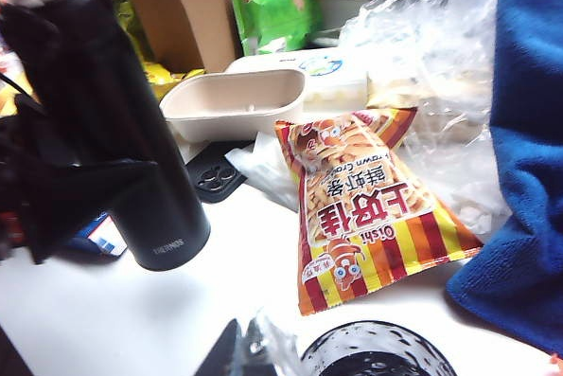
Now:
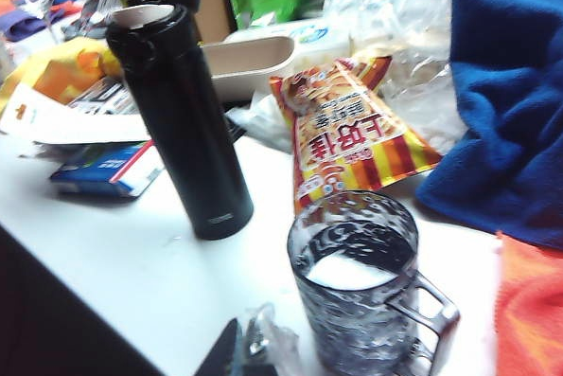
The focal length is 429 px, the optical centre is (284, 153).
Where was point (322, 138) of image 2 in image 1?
[334, 209]
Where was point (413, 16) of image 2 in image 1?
[441, 58]
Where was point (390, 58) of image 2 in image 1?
[415, 109]
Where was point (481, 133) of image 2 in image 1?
[533, 227]
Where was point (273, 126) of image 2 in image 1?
[278, 178]
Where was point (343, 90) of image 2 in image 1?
[360, 151]
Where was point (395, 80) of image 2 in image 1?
[420, 132]
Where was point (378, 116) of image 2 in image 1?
[403, 187]
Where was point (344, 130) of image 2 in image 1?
[362, 201]
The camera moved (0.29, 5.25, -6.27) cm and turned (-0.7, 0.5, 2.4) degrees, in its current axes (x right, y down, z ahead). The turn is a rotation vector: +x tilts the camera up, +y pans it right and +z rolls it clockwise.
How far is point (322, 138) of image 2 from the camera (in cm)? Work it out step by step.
Same point in image 1: (334, 209)
Lens distortion: small
Corrected for the turn = (334, 209) rotated by (0.7, -0.5, -2.4) degrees = (332, 202)
Parallax in y = 202 - 138 = 64 px
Pixels from centre = 202 - 153 = 49 px
Depth = (focal length * move down - pixels from centre * move ahead) / parallax = (429 * 5.25 - 49 * (-6.27)) / 64 = (2252.25 - (-307.23)) / 64 = 2559.48 / 64 = 40.0 cm
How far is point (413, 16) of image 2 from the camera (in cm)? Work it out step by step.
Same point in image 1: (441, 58)
Lens distortion: small
Corrected for the turn = (441, 58) rotated by (0.7, -0.5, -2.4) degrees = (433, 46)
Parallax in y = 46 - 16 = 30 px
Pixels from centre = 46 - 153 = -107 px
Depth = (focal length * move down - pixels from centre * move ahead) / parallax = (429 * 5.25 - (-107) * (-6.27)) / 30 = (2252.25 - 670.89) / 30 = 1581.36 / 30 = 52.7 cm
